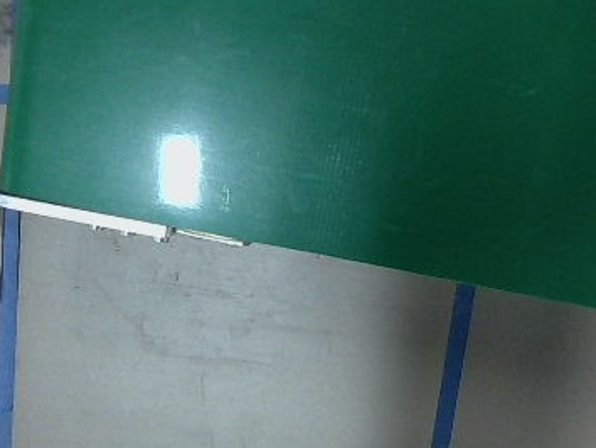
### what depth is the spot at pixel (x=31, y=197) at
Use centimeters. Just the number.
34.1

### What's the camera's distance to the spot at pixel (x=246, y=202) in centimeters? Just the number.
33.3

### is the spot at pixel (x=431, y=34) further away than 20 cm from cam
Yep.

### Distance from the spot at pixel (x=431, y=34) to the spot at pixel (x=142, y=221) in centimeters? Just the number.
14.5

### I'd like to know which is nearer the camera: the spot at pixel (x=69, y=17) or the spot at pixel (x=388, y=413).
spot at pixel (x=69, y=17)

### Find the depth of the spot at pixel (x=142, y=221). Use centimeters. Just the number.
33.8

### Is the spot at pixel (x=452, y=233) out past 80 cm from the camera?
Nope.

